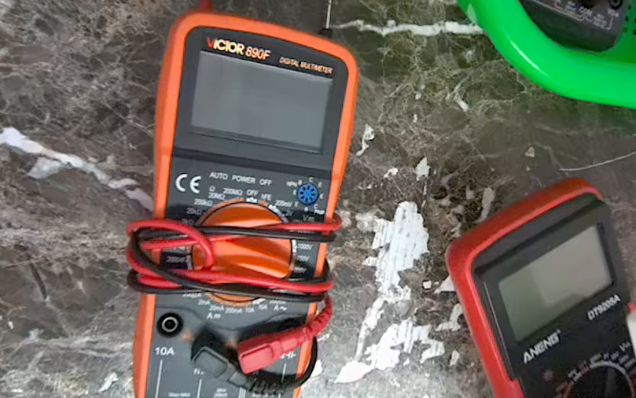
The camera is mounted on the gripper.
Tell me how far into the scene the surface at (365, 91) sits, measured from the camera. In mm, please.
About 279 mm.
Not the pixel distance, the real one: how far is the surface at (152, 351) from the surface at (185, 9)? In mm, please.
About 145 mm.
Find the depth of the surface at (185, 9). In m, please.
About 0.26 m.
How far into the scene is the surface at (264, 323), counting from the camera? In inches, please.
About 10 in.
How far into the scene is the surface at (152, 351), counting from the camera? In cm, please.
About 24 cm.
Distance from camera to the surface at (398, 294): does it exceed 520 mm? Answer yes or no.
No.
